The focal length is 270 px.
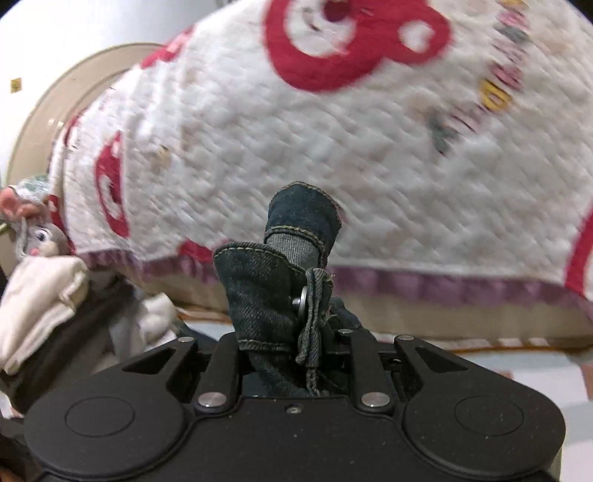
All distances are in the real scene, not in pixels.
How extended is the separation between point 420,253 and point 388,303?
95 millimetres

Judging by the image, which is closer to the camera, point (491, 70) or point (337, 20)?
point (491, 70)

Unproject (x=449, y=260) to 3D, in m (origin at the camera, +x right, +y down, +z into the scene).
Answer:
(0.187, 0.005, 0.300)

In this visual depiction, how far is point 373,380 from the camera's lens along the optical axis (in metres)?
0.065

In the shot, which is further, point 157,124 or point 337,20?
point 157,124

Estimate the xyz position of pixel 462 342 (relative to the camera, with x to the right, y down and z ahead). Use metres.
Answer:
(0.251, 0.129, 0.346)

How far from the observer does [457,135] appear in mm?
232

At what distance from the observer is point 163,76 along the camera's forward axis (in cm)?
36.0

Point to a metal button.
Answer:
[301,302]

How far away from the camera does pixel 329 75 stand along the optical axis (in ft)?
0.858

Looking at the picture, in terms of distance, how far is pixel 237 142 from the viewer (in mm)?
348

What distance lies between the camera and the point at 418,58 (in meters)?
0.212

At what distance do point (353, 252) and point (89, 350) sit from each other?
0.469 metres

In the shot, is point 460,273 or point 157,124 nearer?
point 460,273

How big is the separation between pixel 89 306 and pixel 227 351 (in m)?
0.443

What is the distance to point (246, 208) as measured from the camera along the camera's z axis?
39.2cm

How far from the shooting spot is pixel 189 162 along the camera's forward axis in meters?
0.392

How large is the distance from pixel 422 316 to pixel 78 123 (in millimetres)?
924
